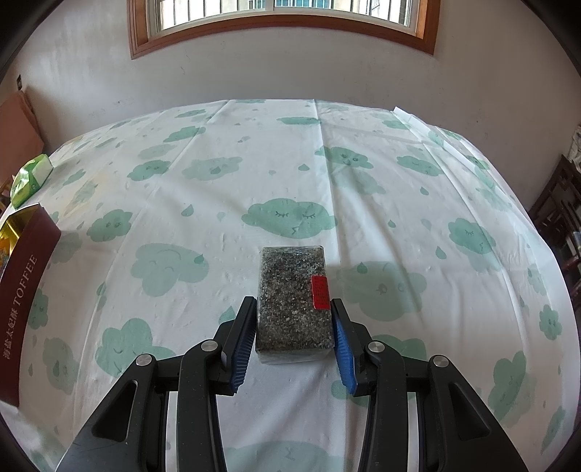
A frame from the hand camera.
> distance from camera to pixel [442, 361], in cm? Answer in JSON.
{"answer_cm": 6.2}
> Pixel [365, 171] is how far from pixel [386, 83], in cm? Answer in JSON.
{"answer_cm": 94.6}
> Would pixel [373, 284] be farther from the viewpoint than pixel [407, 115]? Answer in JSON.
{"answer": false}
